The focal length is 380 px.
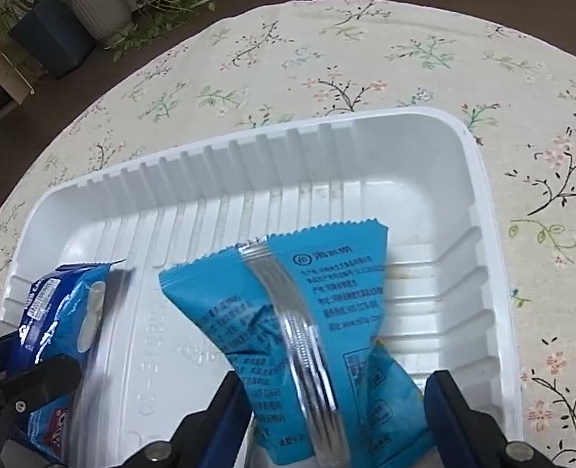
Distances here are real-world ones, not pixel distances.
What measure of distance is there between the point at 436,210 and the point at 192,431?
4.95 inches

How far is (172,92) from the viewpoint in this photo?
29.1 centimetres

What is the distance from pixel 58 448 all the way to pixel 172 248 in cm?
12.8

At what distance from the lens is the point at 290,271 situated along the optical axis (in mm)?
121

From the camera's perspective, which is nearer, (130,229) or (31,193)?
(130,229)

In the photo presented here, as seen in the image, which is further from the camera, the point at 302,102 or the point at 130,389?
the point at 302,102

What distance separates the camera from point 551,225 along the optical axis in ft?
0.44

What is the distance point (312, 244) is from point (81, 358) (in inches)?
5.44

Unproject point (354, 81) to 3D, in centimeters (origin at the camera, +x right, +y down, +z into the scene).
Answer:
(3.9, -9.8, 22.5)

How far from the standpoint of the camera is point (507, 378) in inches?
3.53

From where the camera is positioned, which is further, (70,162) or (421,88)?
(70,162)

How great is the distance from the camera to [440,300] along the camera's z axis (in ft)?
0.44

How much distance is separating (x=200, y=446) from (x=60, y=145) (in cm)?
37.0

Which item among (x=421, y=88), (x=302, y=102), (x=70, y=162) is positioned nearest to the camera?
(x=421, y=88)

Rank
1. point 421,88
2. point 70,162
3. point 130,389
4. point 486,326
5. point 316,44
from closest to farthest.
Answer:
point 486,326
point 130,389
point 421,88
point 316,44
point 70,162

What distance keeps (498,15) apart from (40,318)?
135.8cm

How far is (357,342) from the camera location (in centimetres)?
10.9

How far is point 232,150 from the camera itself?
0.18m

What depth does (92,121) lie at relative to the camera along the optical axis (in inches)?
13.11

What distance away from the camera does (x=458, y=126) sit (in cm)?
14.3

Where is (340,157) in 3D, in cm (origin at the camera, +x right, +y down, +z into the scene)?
(2.4, -3.6, 17.5)

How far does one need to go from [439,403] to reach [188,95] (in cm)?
27.1

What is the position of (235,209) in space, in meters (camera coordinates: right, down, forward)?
(-0.028, -0.013, 0.198)
